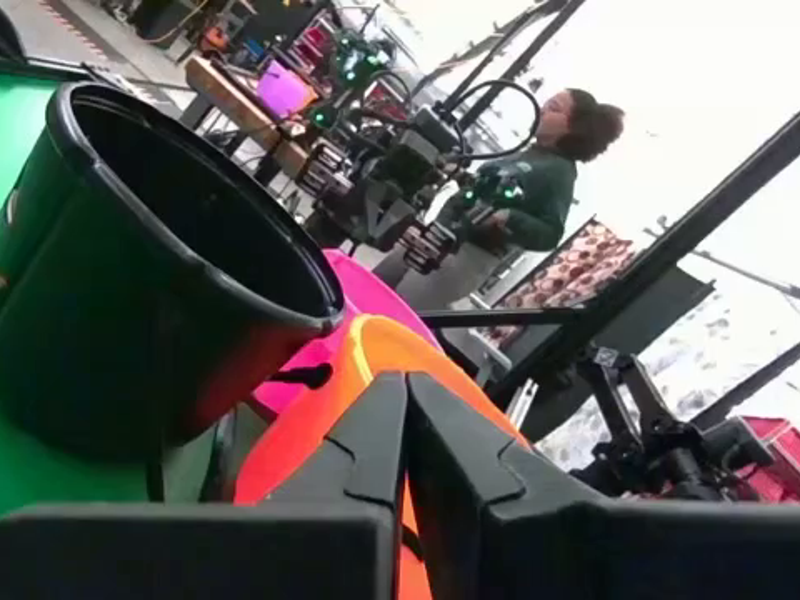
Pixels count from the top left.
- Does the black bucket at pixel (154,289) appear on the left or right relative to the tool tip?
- Left
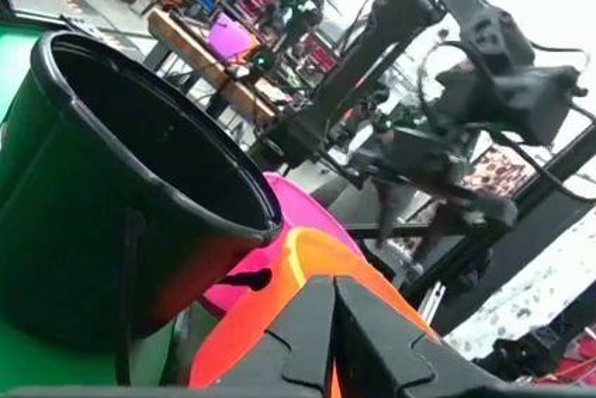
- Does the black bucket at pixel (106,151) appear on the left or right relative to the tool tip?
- Left
